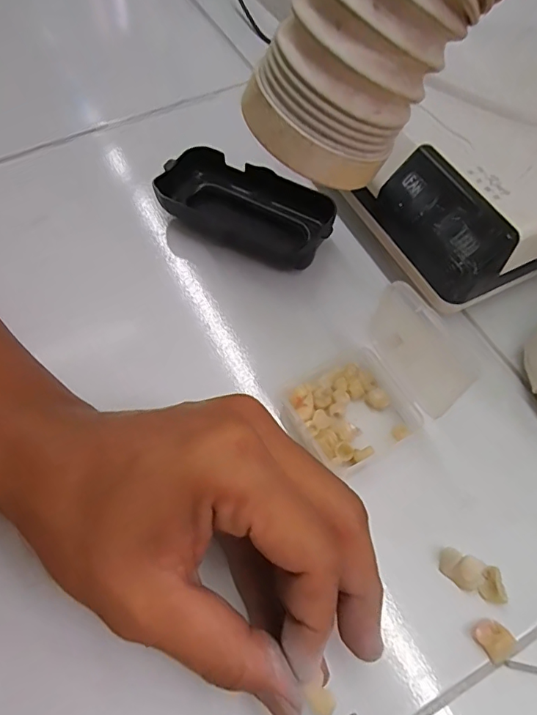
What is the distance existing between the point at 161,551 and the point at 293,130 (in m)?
0.15

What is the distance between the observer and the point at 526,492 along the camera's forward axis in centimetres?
23.4

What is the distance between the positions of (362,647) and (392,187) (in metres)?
0.22

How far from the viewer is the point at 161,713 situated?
191 millimetres

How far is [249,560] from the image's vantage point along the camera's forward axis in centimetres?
20.8

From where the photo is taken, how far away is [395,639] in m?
0.21

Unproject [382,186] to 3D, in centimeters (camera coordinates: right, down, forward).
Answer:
(6.3, -9.5, 26.8)

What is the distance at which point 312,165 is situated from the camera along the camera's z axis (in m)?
0.18

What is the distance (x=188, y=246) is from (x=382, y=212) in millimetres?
127

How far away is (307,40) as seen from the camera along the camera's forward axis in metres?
0.16

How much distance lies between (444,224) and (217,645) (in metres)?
0.21

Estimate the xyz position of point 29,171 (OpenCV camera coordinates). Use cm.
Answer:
(-18.2, -14.2, 37.0)

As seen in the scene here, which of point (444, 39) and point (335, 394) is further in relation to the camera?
point (335, 394)

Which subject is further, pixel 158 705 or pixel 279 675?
pixel 158 705

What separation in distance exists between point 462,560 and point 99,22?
109.4cm

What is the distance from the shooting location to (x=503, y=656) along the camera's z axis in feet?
0.66

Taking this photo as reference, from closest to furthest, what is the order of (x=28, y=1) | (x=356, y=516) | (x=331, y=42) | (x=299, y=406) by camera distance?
1. (x=331, y=42)
2. (x=356, y=516)
3. (x=299, y=406)
4. (x=28, y=1)

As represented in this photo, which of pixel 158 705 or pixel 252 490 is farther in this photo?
pixel 158 705

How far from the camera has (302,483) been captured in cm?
17.5

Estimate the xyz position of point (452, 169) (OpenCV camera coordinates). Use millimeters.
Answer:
(93, -96, 246)

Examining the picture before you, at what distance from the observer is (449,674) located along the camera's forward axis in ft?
0.66

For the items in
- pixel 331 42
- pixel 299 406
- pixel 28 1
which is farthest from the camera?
pixel 28 1

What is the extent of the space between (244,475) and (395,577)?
0.11m
